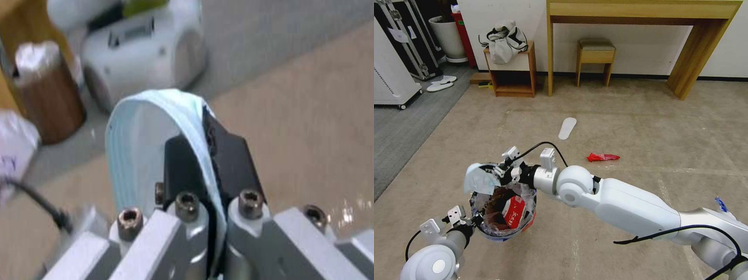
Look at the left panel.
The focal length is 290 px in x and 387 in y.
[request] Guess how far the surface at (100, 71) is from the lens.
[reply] 108.2 centimetres
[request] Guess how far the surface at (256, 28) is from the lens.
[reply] 138.6 centimetres
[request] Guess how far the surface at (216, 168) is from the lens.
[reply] 10.9 centimetres
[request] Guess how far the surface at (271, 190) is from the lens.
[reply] 75.6 centimetres
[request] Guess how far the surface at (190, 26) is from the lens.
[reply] 111.0 centimetres
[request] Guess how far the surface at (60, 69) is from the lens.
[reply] 109.5 centimetres
